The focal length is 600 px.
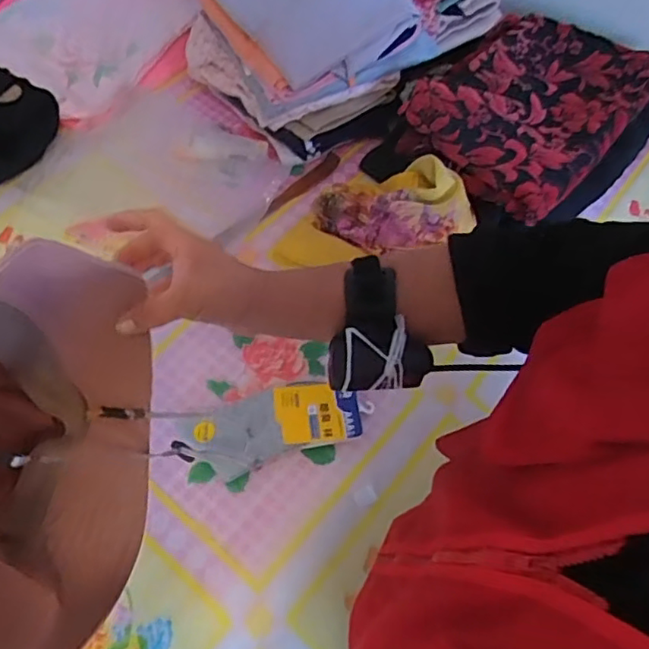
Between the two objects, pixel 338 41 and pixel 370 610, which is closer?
pixel 370 610

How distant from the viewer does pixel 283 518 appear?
652 mm

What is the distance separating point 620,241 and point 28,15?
1.03 m

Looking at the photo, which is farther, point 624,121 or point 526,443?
point 624,121

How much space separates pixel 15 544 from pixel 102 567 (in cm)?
6.1

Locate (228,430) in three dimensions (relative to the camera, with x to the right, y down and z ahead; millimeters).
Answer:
(-108, 119, 679)

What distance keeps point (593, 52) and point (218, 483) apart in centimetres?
82.8

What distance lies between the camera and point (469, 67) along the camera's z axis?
892 millimetres

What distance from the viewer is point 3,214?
864 mm

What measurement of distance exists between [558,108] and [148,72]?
0.68 m

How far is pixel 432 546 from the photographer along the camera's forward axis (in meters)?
0.35

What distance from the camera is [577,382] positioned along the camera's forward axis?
310mm

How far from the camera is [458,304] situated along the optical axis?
1.444 ft

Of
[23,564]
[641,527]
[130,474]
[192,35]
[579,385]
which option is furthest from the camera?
[192,35]

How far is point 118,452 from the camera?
0.47m

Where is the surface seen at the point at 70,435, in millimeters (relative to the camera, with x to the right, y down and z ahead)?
(-179, 78, 422)

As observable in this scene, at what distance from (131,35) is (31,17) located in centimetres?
16.1

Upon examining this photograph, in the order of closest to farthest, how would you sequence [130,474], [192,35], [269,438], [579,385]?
[579,385], [130,474], [269,438], [192,35]

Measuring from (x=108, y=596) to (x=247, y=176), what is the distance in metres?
0.62

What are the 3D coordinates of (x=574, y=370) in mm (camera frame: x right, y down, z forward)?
(132, 24, 316)

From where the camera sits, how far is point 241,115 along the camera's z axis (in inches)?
38.71

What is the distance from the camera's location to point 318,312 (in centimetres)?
45.0

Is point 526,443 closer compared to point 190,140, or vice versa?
point 526,443
